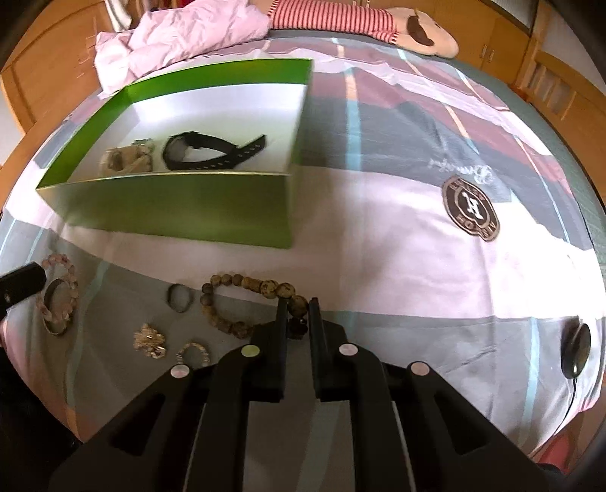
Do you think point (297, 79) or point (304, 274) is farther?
point (297, 79)

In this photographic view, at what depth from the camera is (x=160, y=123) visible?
256 millimetres

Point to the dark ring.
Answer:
(180, 297)

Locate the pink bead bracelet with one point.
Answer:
(64, 287)

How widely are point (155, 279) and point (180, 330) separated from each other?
4.6 centimetres

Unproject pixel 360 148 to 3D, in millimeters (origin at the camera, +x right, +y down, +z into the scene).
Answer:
(63, -103, 224)

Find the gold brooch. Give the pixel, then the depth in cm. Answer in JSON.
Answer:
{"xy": [150, 340], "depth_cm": 12.2}

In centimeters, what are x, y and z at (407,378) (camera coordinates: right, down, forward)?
(3.7, 4.6, 6.5)

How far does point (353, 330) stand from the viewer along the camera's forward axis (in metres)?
0.141

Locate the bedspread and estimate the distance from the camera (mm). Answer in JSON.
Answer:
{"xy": [378, 246], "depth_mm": 169}

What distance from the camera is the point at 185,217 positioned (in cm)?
14.1

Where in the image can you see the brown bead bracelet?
[249, 298]

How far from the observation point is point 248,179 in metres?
0.107

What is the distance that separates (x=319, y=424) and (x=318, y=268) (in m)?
0.105

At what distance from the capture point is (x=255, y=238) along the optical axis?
0.157 metres

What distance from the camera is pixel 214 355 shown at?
0.427ft

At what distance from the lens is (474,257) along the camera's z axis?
165 mm

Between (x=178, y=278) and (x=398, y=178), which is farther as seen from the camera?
(x=398, y=178)

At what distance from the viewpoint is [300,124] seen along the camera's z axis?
0.426 feet

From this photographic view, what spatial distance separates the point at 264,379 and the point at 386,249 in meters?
0.134

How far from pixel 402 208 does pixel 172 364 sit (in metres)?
0.217

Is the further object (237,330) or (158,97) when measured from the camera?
(158,97)
